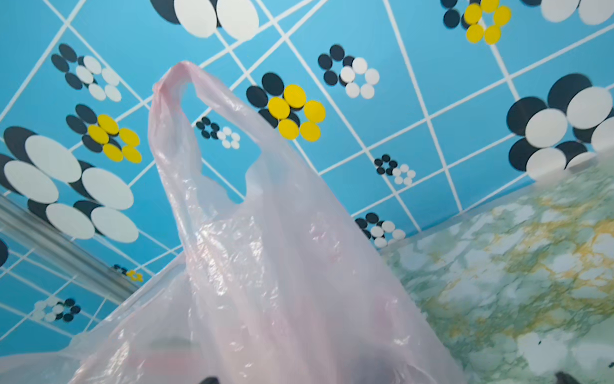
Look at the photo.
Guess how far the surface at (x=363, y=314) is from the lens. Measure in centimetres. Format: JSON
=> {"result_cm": 27.7}
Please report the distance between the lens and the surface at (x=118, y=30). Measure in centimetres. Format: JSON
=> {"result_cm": 54.3}
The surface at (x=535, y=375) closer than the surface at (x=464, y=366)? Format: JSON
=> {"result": true}
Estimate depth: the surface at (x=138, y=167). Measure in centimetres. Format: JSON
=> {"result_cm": 68.7}
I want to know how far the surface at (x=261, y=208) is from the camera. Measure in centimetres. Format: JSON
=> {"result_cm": 24.7}
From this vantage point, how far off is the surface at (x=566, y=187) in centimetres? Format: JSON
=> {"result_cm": 37.8}
